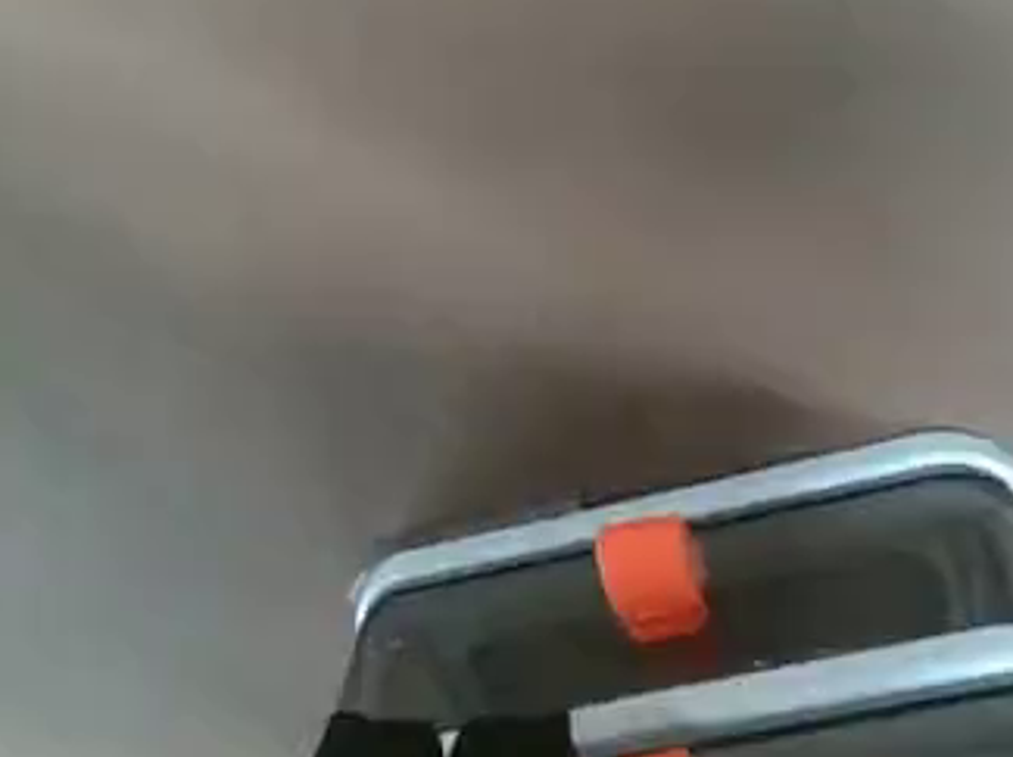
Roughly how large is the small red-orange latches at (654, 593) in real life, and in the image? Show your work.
Physical size ~ 2.0 cm
Edge pixels: (639, 521), (665, 640)
Size in pixels = sqrt((665 - 639)**2 + (640 - 521)**2) = 122 px
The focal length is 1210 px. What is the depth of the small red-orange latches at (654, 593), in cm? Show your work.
Depth = focal length * physical size / size in pixels = 1210 * 2.0 / 122 = 19.8 cm
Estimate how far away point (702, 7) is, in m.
0.176
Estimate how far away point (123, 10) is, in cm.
18.1
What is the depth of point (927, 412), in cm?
21.2
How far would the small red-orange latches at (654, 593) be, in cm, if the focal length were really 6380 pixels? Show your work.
Depth = focal length * physical size / size in pixels = 6380 * 2.0 / 122 = 104.6 cm
